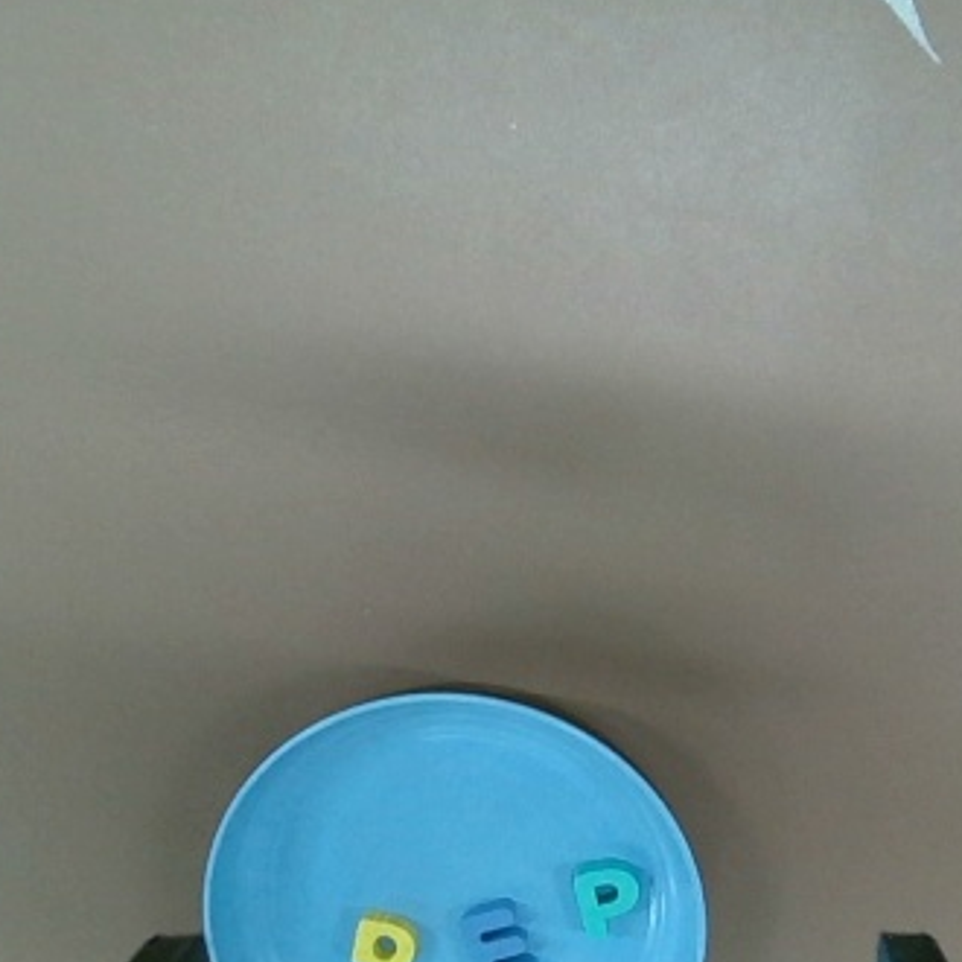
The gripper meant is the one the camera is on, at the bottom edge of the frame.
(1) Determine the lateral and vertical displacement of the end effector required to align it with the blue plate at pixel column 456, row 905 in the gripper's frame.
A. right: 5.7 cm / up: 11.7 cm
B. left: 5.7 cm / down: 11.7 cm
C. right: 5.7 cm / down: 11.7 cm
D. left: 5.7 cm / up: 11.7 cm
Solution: B. left: 5.7 cm / down: 11.7 cm
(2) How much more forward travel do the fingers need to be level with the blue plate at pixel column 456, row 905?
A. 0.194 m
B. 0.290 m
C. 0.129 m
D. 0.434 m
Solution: B. 0.290 m
